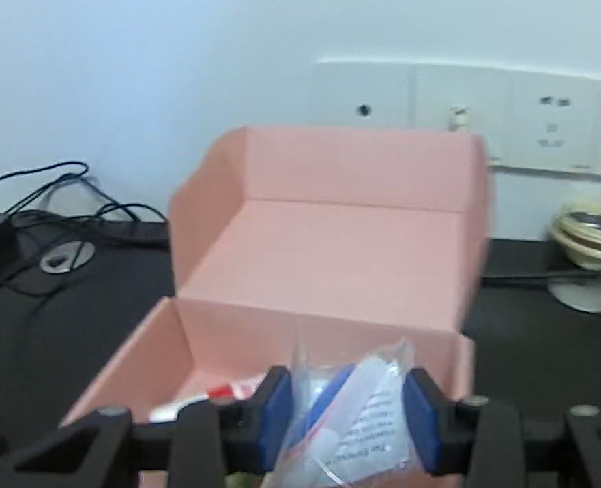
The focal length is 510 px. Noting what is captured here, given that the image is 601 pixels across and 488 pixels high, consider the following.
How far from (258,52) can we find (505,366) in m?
0.342

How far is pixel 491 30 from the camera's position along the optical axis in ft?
1.260

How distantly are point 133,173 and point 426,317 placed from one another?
0.395 m

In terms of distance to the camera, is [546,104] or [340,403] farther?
[546,104]

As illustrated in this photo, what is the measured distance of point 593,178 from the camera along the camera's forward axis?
1.345ft

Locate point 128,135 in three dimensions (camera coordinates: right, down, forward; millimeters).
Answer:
(-188, -117, 519)

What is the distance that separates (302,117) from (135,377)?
29.4 cm

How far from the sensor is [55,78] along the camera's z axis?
510mm

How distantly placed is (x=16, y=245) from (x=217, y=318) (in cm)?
35.5

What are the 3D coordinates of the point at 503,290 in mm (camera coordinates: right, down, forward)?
(160, 36, 375)

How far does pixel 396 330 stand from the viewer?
0.258m

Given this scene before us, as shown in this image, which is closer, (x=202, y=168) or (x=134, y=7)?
(x=202, y=168)

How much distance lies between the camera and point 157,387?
0.280m

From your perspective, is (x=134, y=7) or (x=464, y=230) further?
(x=134, y=7)

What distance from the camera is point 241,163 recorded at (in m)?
0.367

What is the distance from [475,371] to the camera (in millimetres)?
302

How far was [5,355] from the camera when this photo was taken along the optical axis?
1.134ft

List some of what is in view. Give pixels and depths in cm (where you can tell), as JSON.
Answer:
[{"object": "tape roll", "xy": [600, 232], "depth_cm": 37.0}, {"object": "box", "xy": [273, 218], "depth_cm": 35.2}, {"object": "clear plastic bag", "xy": [348, 436]}]
